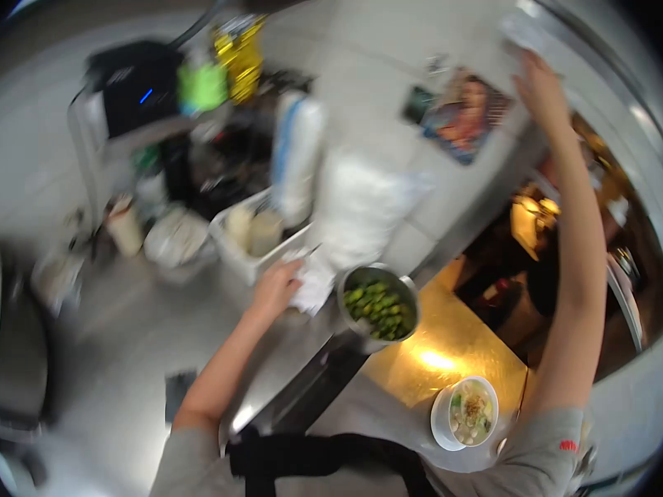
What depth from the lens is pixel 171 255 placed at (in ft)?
1.685

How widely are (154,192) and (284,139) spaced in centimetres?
42.7

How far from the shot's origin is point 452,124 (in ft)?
1.328

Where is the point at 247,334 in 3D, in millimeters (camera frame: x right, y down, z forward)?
(-128, 132, 362)

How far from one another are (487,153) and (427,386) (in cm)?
54.7

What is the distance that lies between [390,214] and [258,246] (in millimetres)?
300

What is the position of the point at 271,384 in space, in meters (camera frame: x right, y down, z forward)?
(-0.124, 0.288, 0.476)

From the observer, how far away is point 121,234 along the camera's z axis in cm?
48.9

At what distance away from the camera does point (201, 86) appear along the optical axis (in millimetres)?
319

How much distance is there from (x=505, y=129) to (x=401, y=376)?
22.66 inches

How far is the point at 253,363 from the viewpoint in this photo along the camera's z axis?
50.2cm

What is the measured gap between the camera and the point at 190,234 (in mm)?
569

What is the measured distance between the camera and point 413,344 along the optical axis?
2.094 feet

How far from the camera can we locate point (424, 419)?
0.482 metres

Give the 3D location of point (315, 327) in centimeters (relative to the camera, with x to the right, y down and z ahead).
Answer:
(-4.1, 20.9, 64.8)

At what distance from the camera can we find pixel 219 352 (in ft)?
1.108

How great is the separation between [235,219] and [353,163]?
0.913 ft
